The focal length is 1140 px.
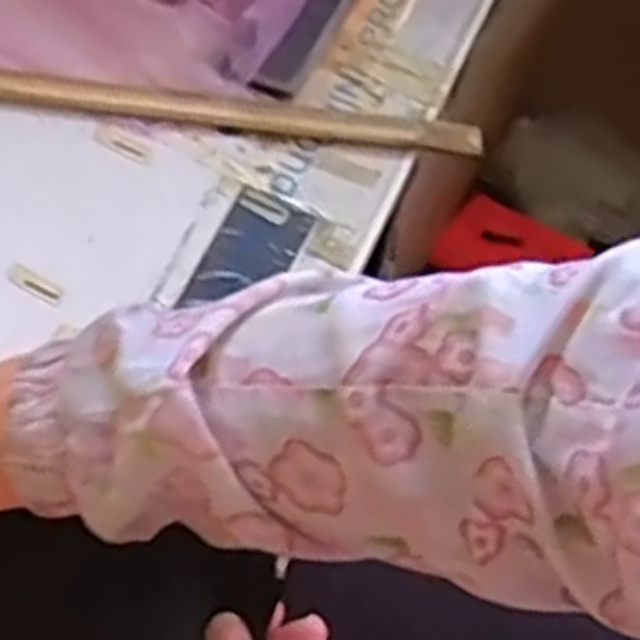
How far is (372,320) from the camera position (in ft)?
1.132

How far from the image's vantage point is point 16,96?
550 millimetres

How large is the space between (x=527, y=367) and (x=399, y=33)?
30.6cm

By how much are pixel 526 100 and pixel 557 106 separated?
0.115 ft

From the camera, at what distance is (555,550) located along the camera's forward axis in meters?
0.314

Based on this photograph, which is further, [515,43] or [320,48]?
[515,43]

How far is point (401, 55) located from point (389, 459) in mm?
292

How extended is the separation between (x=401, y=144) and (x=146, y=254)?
136 millimetres

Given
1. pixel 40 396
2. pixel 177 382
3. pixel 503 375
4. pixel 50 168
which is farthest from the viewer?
pixel 50 168

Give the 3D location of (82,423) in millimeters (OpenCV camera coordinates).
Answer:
(-80, 35, 381)

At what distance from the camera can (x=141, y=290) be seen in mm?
529

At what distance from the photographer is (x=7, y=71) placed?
54.9 cm

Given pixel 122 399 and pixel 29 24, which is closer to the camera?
pixel 122 399

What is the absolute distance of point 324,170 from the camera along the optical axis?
0.549m

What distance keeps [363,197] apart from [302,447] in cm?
21.9

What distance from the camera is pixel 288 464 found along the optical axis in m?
0.354

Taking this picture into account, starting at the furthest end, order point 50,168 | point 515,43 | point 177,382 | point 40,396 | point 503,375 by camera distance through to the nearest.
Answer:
point 515,43
point 50,168
point 40,396
point 177,382
point 503,375

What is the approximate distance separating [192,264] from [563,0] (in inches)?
30.15

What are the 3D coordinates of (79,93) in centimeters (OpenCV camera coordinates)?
(-11.8, -11.2, 55.1)

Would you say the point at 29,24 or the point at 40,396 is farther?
the point at 29,24

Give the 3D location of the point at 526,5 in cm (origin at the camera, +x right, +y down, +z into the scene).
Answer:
(21.6, -32.9, 118.8)

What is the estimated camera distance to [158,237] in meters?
0.535

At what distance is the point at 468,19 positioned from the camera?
58.2cm
